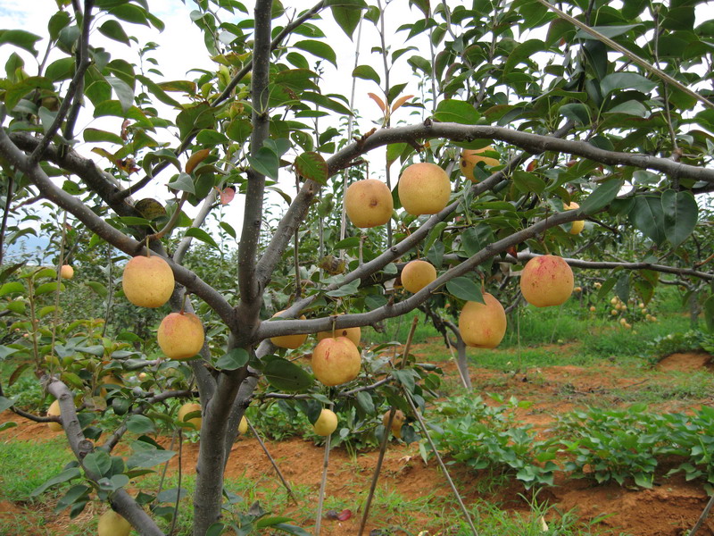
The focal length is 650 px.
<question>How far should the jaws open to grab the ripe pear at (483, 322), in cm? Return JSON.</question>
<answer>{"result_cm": 7.9}</answer>
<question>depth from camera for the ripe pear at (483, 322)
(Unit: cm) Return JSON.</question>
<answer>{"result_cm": 106.2}</answer>
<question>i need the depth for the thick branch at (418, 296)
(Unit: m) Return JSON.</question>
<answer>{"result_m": 0.967}</answer>
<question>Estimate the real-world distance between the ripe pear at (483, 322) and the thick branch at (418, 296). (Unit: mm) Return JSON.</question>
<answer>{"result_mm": 156}</answer>
